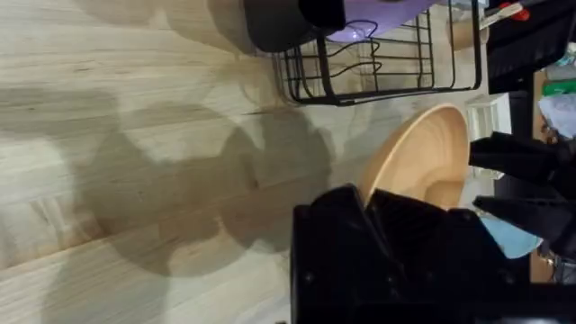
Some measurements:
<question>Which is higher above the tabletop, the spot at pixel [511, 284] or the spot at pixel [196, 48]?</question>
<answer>spot at pixel [511, 284]</answer>
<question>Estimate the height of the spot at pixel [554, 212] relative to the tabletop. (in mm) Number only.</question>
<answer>258</answer>
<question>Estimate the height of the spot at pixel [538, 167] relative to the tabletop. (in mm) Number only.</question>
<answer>231</answer>
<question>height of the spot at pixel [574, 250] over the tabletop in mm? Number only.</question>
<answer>270</answer>
